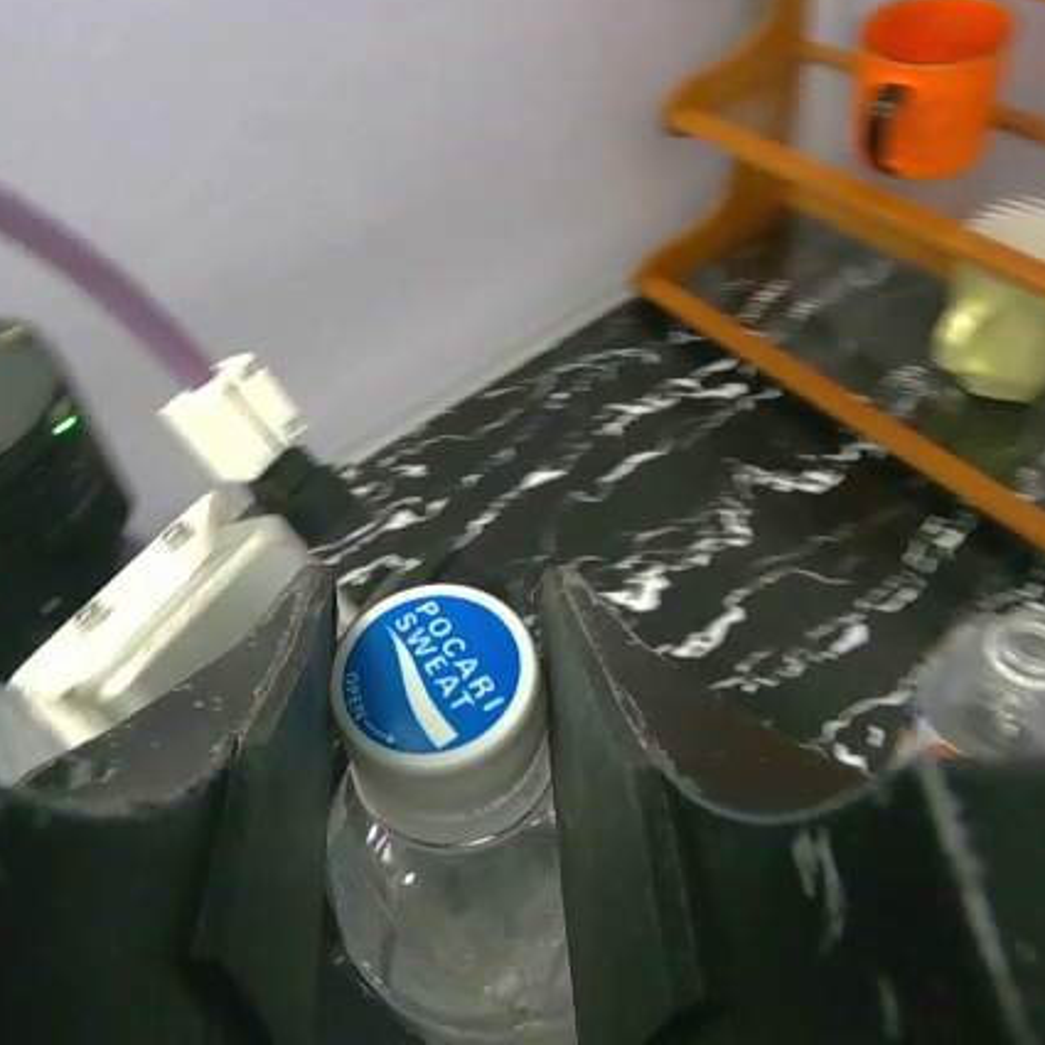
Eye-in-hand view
Which edge of the image, left or right, should be trimmed inward to remove the cap at (436, 687) while keeping the smaller bottle at (1011, 687)? Return JSON. -> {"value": "left"}
If one person said the smaller bottle at (1011, 687) is left of the cap at (436, 687) and another said the cap at (436, 687) is left of the smaller bottle at (1011, 687), which claim would be right, the first claim or the second claim? Return JSON. -> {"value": "the second claim"}
